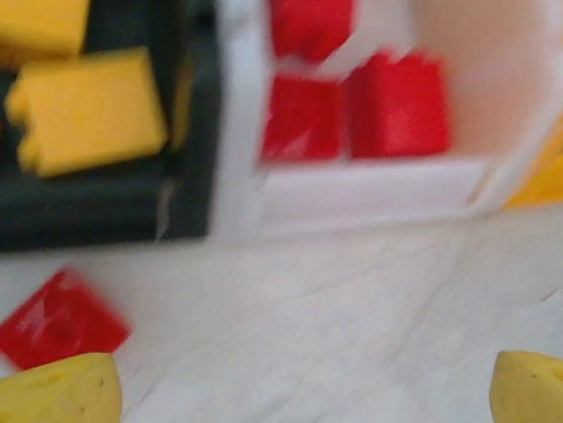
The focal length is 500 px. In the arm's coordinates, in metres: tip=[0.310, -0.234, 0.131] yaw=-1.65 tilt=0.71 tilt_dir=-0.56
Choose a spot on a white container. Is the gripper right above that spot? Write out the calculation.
White container: at (359, 195)
Going straight down, the gripper lands at: (199, 323)
Gap right in the picture ≈ 0.050 m
Gap up in the picture ≈ 0.046 m
Picture right, in the arm's axes = (cos(yaw), sin(yaw)) = (cos(-1.65), sin(-1.65)) = (-0.079, -0.997)
Picture up, in the arm's axes = (-sin(yaw), cos(yaw)) = (0.997, -0.079)
Move = gap right × picture right + gap up × picture up = 0.050 × (-0.079, -0.997) + 0.046 × (0.997, -0.079) = (0.042, -0.053) m
New position = tip + move = (0.310, -0.234) + (0.042, -0.053) = (0.352, -0.287) m
Distance to move = √(0.042² + (-0.053)²) = 0.068 m
Lined up (within 0.02 m)? 0.068 ≥ 0.02, so no
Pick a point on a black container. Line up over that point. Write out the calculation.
Black container: at (55, 219)
Going straight down, the gripper lands at: (199, 323)
Gap right in the picture ≈ -0.050 m
Gap up in the picture ≈ 0.035 m
Picture right, in the arm's axes = (cos(yaw), sin(yaw)) = (cos(-1.65), sin(-1.65)) = (-0.079, -0.997)
Picture up, in the arm's axes = (-sin(yaw), cos(yaw)) = (0.997, -0.079)
Move = gap right × picture right + gap up × picture up = -0.050 × (-0.079, -0.997) + 0.035 × (0.997, -0.079) = (0.039, 0.047) m
New position = tip + move = (0.310, -0.234) + (0.039, 0.047) = (0.349, -0.187) m
Distance to move = √(0.039² + 0.047²) = 0.061 m
Already lined up (within 0.02 m)? 0.061 ≥ 0.02, so no
